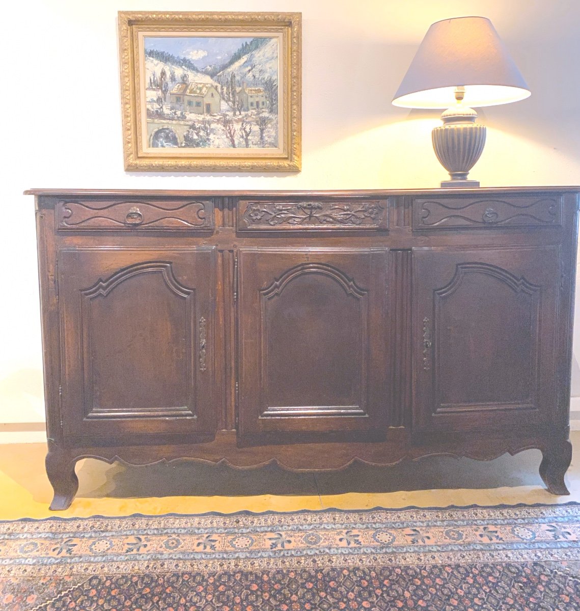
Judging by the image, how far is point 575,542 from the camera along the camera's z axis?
146 centimetres

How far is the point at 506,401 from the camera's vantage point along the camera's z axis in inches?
65.6

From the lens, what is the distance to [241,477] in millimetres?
1875

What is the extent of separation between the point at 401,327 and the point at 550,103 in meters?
1.22

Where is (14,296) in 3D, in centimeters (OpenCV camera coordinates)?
(-110, -4, 213)

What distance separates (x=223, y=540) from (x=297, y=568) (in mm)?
232

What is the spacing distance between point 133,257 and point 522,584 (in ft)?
4.33

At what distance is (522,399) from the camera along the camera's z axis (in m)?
1.67

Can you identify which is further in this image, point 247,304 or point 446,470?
point 446,470

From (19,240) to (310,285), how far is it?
49.3 inches

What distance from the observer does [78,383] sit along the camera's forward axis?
1.58 metres

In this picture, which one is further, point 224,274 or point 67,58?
point 67,58

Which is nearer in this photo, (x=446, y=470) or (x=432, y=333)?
(x=432, y=333)

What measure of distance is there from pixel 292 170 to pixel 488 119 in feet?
2.62

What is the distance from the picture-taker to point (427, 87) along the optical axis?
1.69 m

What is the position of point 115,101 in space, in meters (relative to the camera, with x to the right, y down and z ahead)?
(-0.66, -0.77, 2.02)

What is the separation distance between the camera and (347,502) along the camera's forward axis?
1.70m

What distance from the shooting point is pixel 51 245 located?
5.03ft

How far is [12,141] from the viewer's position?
6.68 feet

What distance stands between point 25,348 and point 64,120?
0.91 metres

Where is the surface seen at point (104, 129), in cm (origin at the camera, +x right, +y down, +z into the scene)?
(-70, -67, 204)
